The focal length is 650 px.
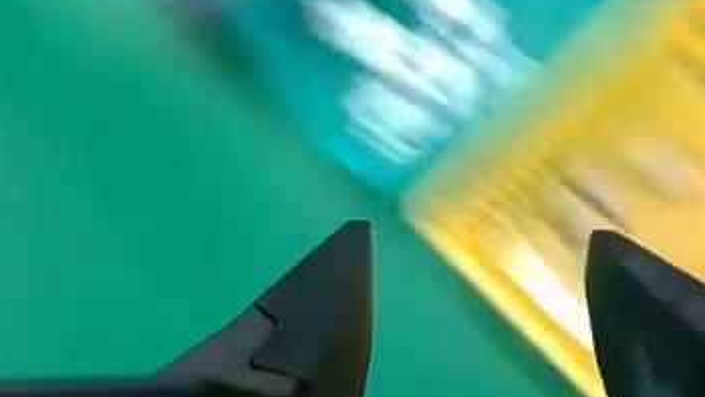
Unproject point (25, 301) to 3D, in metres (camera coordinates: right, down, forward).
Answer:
(-0.166, 0.051, 0.355)

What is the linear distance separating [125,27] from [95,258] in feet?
0.479

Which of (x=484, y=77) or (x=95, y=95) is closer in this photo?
(x=484, y=77)

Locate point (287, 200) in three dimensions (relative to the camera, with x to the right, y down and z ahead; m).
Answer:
(-0.032, 0.000, 0.332)

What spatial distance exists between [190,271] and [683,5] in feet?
0.842

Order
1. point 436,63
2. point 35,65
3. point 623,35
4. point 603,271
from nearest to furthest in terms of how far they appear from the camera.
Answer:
point 603,271 < point 623,35 < point 436,63 < point 35,65

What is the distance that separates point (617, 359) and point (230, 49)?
322 millimetres

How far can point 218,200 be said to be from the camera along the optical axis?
1.123ft

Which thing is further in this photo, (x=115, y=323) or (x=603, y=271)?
(x=115, y=323)

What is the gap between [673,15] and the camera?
0.254m

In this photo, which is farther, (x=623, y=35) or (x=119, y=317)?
(x=119, y=317)

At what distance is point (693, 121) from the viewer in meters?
0.272

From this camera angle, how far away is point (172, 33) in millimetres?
395

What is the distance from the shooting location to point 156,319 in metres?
0.328

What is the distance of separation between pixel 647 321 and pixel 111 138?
1.132 feet

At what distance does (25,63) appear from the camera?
1.342 ft

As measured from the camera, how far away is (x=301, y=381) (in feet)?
0.221

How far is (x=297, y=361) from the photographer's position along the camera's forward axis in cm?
6.7

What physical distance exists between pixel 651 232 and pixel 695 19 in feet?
0.301

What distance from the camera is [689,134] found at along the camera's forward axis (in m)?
0.272

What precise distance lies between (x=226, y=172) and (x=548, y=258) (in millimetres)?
171

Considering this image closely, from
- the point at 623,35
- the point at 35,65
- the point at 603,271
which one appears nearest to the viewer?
the point at 603,271

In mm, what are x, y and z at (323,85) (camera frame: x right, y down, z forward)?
(-14, -56, 324)
